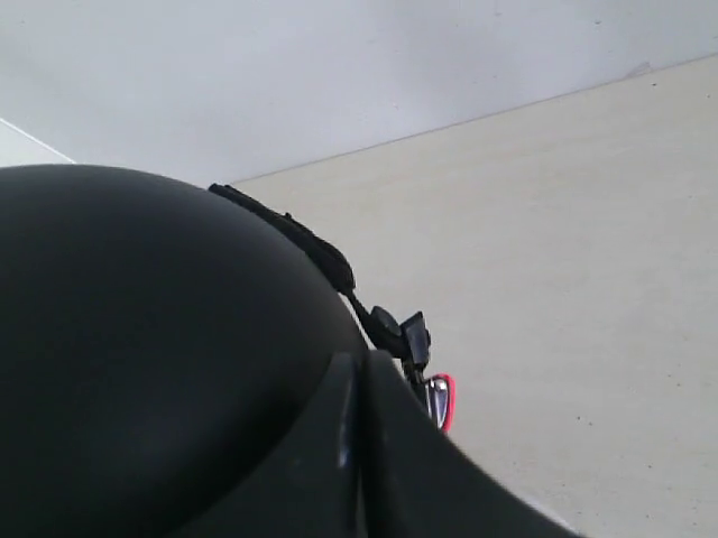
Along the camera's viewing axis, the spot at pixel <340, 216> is 684 mm out.
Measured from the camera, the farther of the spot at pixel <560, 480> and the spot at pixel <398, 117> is the spot at pixel <398, 117>.
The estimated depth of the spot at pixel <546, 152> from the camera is 521 mm.
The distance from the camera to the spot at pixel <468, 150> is 594 mm.
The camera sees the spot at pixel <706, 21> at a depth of 419 mm.
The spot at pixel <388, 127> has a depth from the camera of 627 mm.
